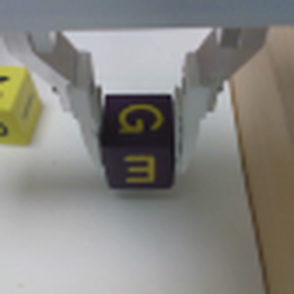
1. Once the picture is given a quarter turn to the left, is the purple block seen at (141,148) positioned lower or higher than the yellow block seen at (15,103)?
Higher
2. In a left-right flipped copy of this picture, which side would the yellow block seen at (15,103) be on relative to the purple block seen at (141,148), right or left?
Right
